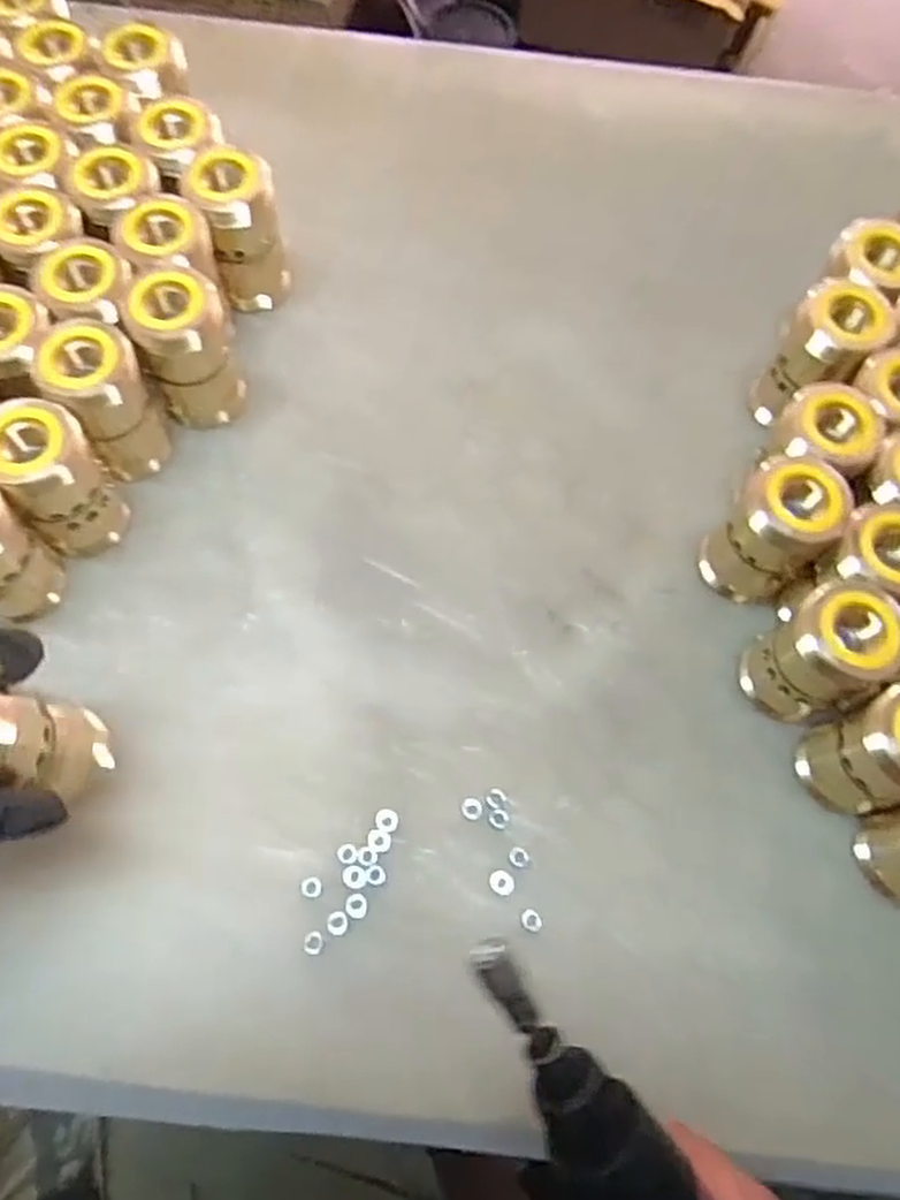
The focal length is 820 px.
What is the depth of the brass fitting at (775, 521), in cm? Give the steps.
Edge pixels: (824, 463), (729, 599)
True size ≈ 7.5 cm
Size in the image = √((824 − 729)² + (599 − 463)²) = 166 px
Depth = focal length × true size / size in the image = 820 × 7.5 / 166 = 37.0 cm
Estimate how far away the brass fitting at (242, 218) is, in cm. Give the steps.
Edge pixels: (210, 146), (280, 303)
True size ≈ 8.8 cm
Size in the image = √((280 − 210)² + (303 − 146)²) = 172 px
Depth = focal length × true size / size in the image = 820 × 8.8 / 172 = 42.0 cm
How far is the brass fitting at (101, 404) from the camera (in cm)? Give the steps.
Edge pixels: (51, 328), (169, 458)
True size ≈ 8.2 cm
Size in the image = √((169 − 51)² + (458 − 328)²) = 176 px
Depth = focal length × true size / size in the image = 820 × 8.2 / 176 = 38.2 cm
